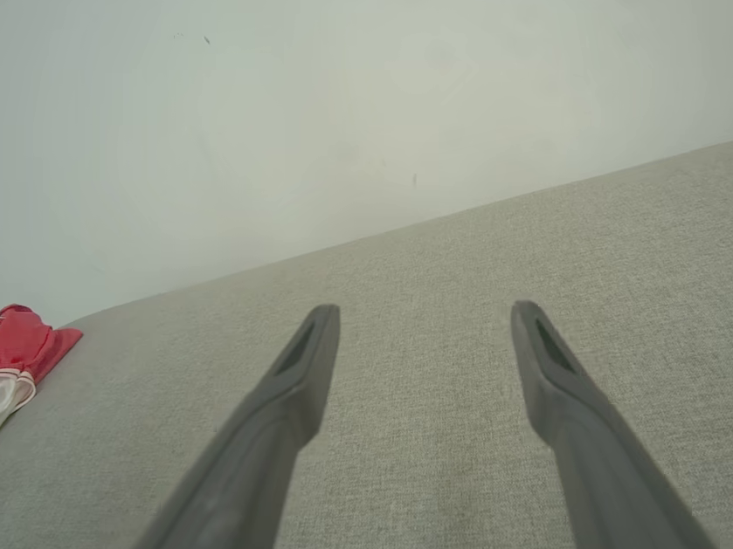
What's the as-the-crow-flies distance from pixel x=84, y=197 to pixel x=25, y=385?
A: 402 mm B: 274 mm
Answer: A
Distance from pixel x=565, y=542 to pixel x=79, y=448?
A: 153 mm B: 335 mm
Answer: B
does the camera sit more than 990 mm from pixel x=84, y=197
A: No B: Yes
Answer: A
